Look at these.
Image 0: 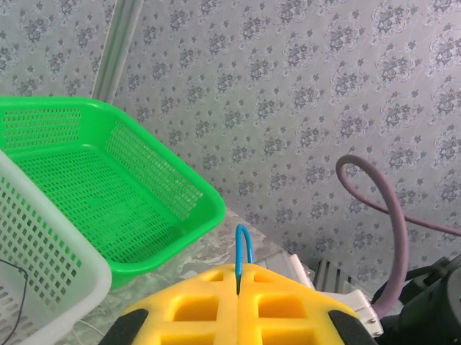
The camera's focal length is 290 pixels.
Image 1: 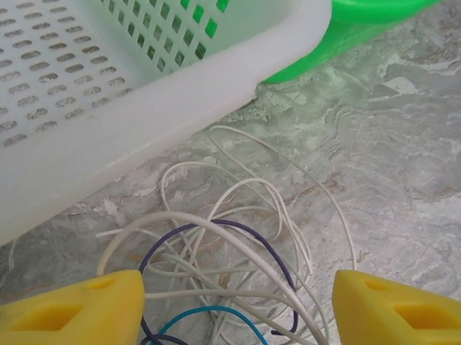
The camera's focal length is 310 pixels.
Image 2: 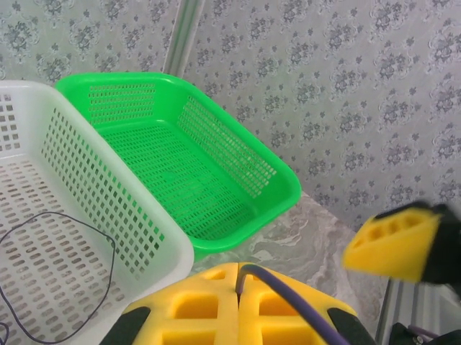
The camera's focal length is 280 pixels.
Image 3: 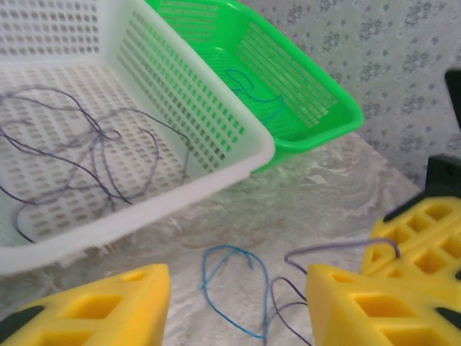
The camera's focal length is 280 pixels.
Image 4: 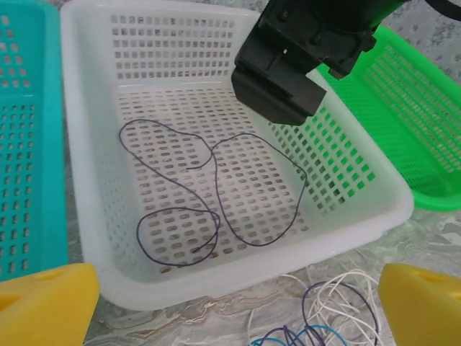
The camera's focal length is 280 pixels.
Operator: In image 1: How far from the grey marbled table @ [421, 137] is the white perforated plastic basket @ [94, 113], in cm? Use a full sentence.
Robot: The real-world distance between the white perforated plastic basket @ [94, 113] and the grey marbled table @ [421, 137] is approximately 25.9 cm.
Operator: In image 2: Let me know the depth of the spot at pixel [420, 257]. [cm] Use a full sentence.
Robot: The camera is separated from the spot at pixel [420, 257] by 19.0 cm.
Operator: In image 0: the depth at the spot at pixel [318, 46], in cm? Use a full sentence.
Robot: The spot at pixel [318, 46] is at a depth of 57.1 cm.
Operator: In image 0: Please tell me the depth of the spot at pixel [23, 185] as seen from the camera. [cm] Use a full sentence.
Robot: The camera sees the spot at pixel [23, 185] at a depth of 33.1 cm.
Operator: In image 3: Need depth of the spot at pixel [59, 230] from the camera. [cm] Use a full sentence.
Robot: The picture puts the spot at pixel [59, 230] at a depth of 25.6 cm.
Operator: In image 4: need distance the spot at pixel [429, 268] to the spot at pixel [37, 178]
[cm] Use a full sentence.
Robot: The distance from the spot at pixel [429, 268] to the spot at pixel [37, 178] is 44.8 cm.
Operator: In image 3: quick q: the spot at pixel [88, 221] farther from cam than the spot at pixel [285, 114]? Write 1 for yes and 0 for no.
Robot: 0
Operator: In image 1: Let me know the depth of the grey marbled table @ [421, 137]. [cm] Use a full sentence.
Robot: The grey marbled table @ [421, 137] appears at a camera distance of 24.9 cm.
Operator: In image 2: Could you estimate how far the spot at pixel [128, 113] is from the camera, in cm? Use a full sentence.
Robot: The z-distance from the camera to the spot at pixel [128, 113] is 54.4 cm.
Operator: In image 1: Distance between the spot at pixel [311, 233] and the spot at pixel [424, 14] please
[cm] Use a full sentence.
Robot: The 3D distance between the spot at pixel [311, 233] and the spot at pixel [424, 14] comes to 30.3 cm.
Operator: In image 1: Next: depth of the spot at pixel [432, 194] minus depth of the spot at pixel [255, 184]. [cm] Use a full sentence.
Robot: Relative to the spot at pixel [255, 184], the spot at pixel [432, 194] is further back by 3.5 cm.
